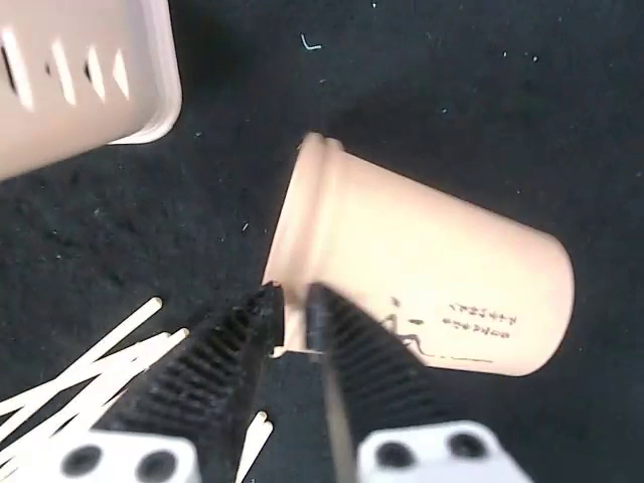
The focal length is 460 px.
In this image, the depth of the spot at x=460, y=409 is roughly 87 mm.
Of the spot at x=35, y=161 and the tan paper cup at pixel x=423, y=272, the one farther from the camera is the tan paper cup at pixel x=423, y=272.
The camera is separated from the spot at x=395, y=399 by 90 mm.
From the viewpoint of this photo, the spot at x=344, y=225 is 133 mm away.
